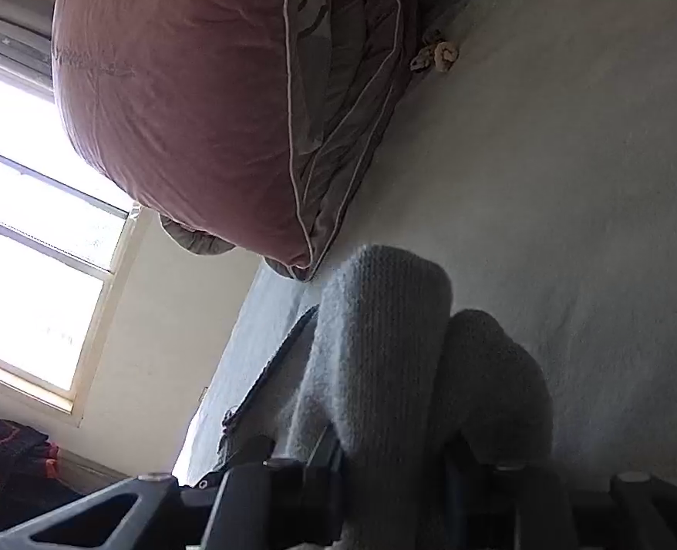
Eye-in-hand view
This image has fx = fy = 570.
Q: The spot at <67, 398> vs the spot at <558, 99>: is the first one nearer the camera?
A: Nope.
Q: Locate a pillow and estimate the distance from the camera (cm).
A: <175, 97>, 57 cm
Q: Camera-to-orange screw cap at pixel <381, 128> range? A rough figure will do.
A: This image doesn't seem to have an orange screw cap in it.
